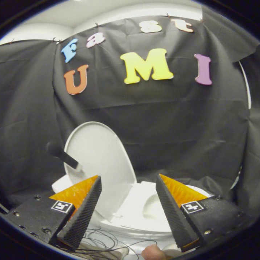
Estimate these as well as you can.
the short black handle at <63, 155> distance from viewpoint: 0.229 meters
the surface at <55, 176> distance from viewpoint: 1.081 meters
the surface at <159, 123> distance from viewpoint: 0.947 meters
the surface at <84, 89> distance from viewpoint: 1.034 meters
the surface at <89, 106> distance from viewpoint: 1.091 meters
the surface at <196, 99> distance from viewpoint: 0.785 meters
